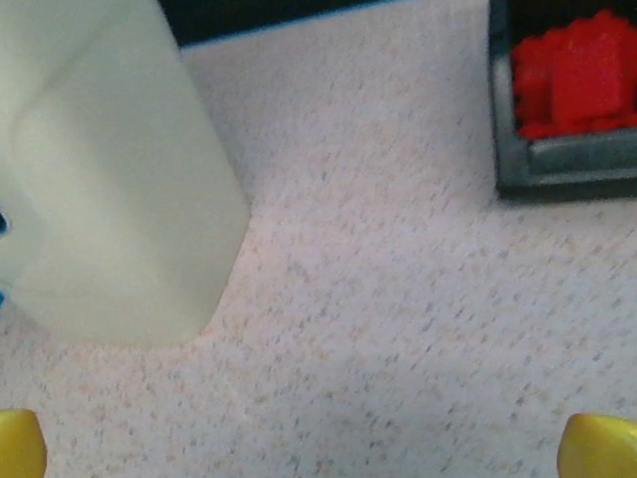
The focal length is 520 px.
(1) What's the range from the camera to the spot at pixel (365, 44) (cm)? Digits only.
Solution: 45.6
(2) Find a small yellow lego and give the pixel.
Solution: no small yellow lego visible
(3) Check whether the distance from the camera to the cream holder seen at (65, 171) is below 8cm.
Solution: no
